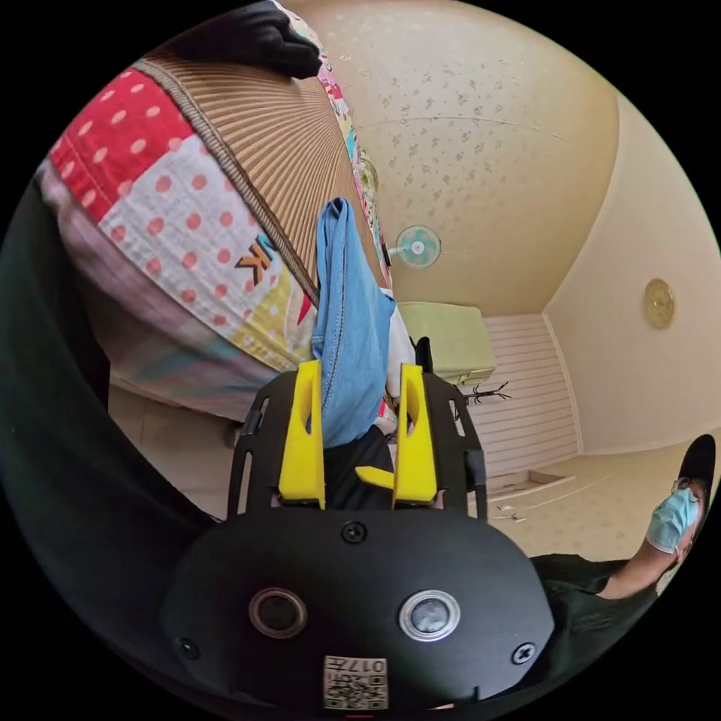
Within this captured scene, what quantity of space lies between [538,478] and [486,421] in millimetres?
1157

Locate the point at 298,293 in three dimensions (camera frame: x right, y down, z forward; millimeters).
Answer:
(-95, -110, 289)

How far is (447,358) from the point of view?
2754 mm

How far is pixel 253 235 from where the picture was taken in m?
0.187

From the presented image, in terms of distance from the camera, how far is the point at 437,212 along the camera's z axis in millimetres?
1698

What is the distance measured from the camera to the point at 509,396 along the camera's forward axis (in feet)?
8.921

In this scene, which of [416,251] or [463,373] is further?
[463,373]

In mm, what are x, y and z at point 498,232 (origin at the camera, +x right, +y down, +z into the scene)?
(1498, -1522, 1796)

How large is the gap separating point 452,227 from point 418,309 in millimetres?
1283

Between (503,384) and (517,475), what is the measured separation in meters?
1.397

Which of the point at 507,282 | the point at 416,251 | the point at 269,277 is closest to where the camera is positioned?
the point at 269,277

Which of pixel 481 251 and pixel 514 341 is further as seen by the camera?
pixel 514 341

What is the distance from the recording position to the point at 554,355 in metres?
2.776

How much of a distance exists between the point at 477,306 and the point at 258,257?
350.3cm

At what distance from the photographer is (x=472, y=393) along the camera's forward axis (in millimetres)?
2884

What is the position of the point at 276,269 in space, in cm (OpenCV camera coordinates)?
(-11.0, -12.5, 23.6)

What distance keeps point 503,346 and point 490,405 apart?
102.2cm

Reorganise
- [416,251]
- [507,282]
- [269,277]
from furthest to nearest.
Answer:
1. [507,282]
2. [416,251]
3. [269,277]

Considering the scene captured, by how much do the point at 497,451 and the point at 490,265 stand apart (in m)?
2.591

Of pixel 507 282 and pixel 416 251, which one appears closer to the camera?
pixel 416 251

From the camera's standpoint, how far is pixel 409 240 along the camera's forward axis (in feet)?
5.742

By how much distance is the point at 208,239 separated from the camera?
138 millimetres

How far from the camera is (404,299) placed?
9.699 feet
